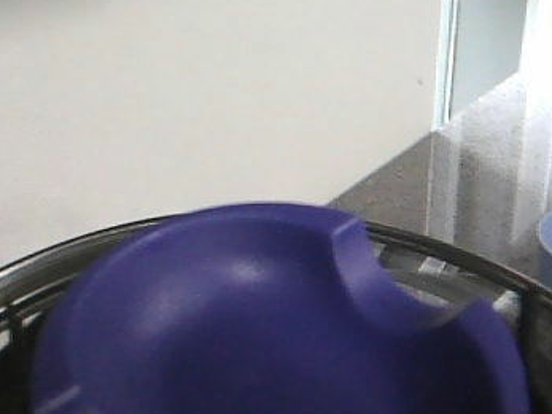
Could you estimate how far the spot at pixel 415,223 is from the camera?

It's 25.3 inches away.

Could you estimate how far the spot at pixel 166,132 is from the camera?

It's 19.2 inches away.

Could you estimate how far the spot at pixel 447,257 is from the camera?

It's 7.4 inches away.

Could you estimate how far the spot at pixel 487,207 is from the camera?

It's 26.0 inches away.

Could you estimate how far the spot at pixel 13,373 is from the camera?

It's 3.9 inches away.

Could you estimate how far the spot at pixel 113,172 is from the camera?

It's 18.2 inches away.

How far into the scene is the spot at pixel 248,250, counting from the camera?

About 4.8 inches.

